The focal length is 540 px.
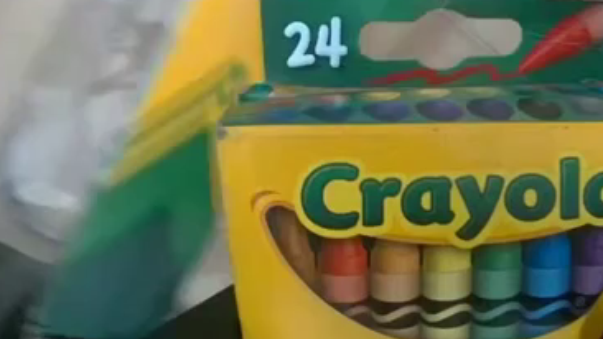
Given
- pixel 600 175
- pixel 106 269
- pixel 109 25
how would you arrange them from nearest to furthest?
pixel 600 175 < pixel 106 269 < pixel 109 25

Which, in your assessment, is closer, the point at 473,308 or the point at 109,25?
the point at 473,308

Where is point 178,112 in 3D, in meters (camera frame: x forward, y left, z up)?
(0.115, 0.024, 0.011)

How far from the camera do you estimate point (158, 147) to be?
118 millimetres

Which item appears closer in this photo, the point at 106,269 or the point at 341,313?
the point at 341,313

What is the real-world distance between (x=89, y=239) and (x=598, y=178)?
0.105 metres

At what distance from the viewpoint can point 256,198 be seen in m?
0.075

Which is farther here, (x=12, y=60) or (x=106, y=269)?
(x=12, y=60)

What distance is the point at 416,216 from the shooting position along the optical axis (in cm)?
7.3

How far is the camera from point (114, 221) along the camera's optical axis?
12.4cm

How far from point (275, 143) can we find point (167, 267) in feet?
0.226

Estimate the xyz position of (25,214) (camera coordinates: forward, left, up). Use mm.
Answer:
(211, 98, -17)

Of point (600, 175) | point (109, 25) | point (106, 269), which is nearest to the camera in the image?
point (600, 175)

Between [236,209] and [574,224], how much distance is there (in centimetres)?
4.8

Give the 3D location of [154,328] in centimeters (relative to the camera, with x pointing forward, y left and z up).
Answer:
(13.7, 3.6, -3.9)

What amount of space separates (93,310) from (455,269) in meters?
0.092

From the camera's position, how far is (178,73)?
113mm

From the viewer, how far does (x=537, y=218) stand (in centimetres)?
7.1

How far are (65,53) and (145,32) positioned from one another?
27mm

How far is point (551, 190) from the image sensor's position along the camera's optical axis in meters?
0.070

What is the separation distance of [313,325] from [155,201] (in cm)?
5.8

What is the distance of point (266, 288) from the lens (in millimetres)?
78

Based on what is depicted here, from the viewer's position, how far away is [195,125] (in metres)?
0.115
